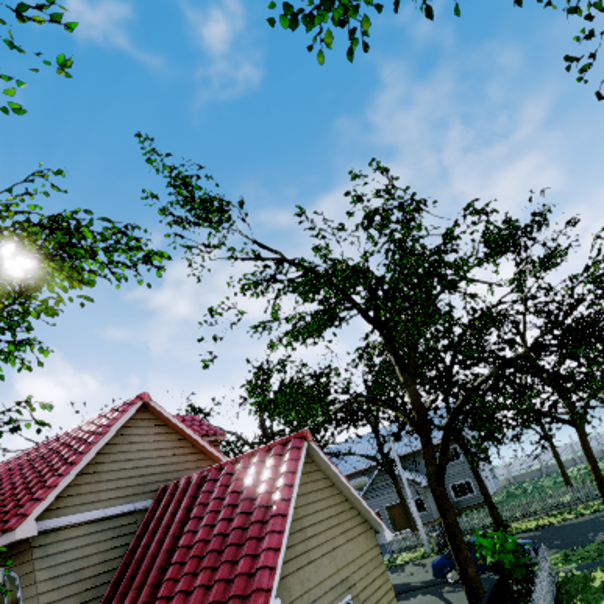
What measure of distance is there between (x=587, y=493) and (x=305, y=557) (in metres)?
26.9

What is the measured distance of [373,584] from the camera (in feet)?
42.9

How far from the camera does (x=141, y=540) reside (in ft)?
43.3

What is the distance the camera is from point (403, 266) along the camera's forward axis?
38.1 feet

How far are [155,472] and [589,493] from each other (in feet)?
86.1

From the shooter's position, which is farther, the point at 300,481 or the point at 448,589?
the point at 448,589

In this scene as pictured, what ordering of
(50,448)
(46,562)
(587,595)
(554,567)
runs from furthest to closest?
(554,567) → (50,448) → (587,595) → (46,562)

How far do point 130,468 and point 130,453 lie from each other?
467 mm

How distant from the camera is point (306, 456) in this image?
517 inches

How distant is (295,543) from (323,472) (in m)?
2.75

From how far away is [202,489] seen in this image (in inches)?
536

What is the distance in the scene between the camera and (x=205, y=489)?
13.3 meters

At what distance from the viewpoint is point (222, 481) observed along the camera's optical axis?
13.1 metres

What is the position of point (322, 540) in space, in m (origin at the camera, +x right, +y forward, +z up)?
(0.53, 11.93, -5.94)

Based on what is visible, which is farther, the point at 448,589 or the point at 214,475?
the point at 448,589

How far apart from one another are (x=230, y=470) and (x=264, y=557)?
12.7 feet

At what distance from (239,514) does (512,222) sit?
13.4m

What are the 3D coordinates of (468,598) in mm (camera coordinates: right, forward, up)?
(4301, 11976, -7626)

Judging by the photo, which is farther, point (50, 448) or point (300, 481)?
point (50, 448)

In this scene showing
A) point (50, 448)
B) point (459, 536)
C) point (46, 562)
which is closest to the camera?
point (46, 562)

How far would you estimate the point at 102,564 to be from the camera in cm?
1239

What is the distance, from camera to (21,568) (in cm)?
1124

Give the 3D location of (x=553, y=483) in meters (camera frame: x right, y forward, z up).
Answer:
(21.31, 39.75, -15.35)
